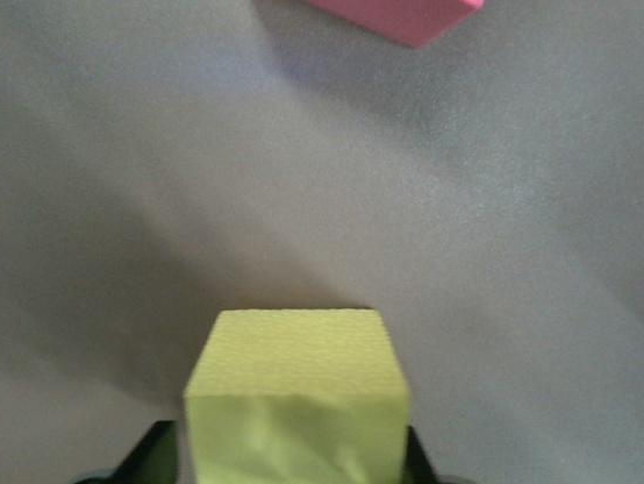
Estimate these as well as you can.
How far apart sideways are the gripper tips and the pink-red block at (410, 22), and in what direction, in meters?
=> Right: 0.036m
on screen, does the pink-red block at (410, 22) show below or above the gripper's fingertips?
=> Above
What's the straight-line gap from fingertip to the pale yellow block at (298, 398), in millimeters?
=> 63mm
